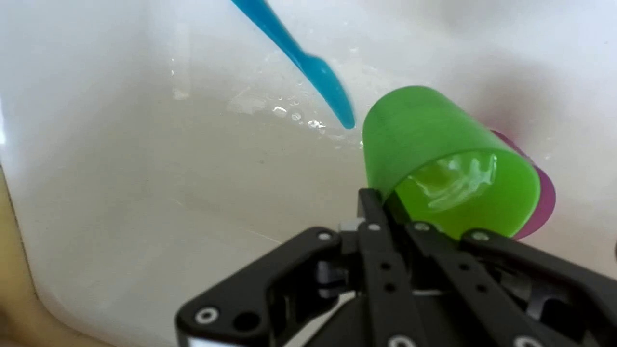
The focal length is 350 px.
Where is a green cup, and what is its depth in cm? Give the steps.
Location: (415, 125)
Endpoints: (368, 113), (523, 227)
Span in the image = sqrt((523 - 368)^2 + (227 - 113)^2) = 192 px
Actual span: about 9.9 cm
Depth = focal length * actual span / span in the image = 350 * 9.9 / 192 = 18.0 cm
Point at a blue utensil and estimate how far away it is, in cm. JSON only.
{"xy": [309, 62], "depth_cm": 32.5}
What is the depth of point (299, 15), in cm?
30.8
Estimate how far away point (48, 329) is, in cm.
35.6
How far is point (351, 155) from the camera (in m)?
0.366
